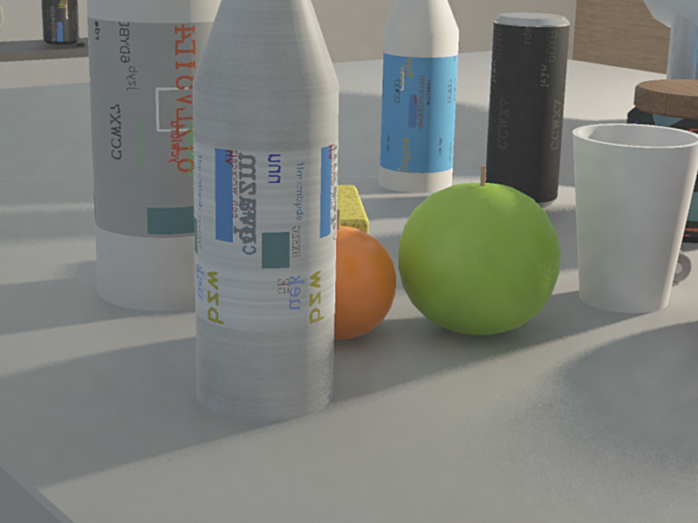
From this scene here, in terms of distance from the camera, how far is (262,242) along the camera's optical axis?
1.645 ft

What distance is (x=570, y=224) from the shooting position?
851 mm

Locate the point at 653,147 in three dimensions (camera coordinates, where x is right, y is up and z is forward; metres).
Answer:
(0.155, 0.058, 0.636)

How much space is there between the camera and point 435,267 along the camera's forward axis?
1.964 ft

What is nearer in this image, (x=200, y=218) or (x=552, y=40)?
(x=200, y=218)

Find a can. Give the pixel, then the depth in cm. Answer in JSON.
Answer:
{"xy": [527, 103], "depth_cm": 86.6}

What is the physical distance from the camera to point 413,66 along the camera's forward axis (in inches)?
35.65

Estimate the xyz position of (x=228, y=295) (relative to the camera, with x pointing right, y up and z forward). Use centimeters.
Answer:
(-5.0, -1.4, 51.1)

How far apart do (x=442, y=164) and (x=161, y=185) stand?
0.339m

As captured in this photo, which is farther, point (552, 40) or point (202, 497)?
point (552, 40)

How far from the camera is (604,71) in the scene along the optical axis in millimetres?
1616

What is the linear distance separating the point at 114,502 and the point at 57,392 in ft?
0.362

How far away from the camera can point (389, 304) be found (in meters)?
0.611

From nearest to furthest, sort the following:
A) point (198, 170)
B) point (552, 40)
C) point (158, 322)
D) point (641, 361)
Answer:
point (198, 170) → point (641, 361) → point (158, 322) → point (552, 40)

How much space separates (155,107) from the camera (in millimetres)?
627

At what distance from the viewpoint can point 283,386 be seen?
1.709 feet

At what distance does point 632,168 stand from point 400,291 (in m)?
0.146
